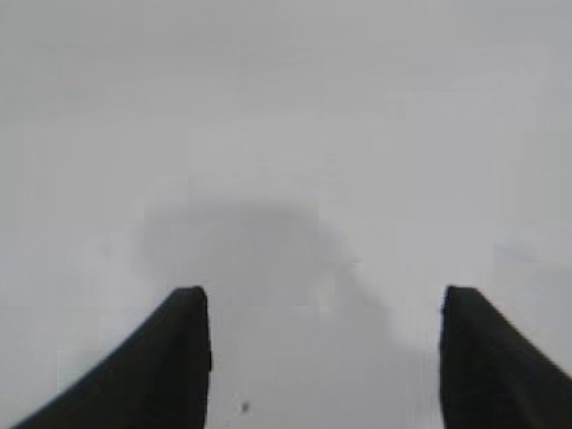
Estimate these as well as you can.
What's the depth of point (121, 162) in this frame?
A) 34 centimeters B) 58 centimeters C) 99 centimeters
A

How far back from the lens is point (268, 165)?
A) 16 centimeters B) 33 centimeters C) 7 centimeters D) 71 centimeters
B

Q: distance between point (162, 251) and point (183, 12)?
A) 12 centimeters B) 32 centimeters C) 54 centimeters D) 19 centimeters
A

